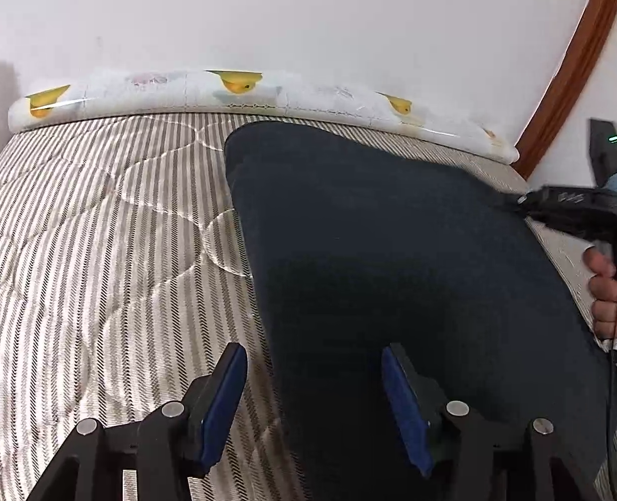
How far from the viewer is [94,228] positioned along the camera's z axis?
180mm

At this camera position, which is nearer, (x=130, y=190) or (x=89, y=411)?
(x=89, y=411)

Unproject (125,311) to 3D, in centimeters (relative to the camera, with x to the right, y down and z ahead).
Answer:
(-10.4, 3.3, 15.0)

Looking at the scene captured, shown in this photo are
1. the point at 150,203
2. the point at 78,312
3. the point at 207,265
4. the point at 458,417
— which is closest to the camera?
the point at 458,417

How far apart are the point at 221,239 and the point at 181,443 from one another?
154 millimetres

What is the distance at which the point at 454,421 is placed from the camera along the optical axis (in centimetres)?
6.5

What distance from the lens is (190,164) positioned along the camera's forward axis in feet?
0.82

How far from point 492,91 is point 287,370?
2.040 feet

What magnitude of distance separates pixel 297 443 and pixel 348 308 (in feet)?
0.24

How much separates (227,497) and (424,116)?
0.51 m

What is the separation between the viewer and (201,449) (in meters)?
0.06

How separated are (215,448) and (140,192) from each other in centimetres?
20.5

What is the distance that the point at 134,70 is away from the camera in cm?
28.2

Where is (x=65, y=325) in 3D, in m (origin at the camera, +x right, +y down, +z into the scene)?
(-0.140, 0.040, 0.131)

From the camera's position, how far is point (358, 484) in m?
0.10

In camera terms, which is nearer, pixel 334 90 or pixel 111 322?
pixel 111 322

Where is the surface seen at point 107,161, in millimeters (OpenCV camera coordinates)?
(-182, -84, 228)

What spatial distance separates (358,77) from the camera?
0.39m

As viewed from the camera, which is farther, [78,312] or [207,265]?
[207,265]

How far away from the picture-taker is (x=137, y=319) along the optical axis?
0.15 meters

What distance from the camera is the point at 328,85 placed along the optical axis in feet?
1.24

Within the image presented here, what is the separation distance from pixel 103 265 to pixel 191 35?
0.29m

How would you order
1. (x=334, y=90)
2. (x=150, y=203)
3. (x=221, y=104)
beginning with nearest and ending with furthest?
(x=150, y=203)
(x=221, y=104)
(x=334, y=90)
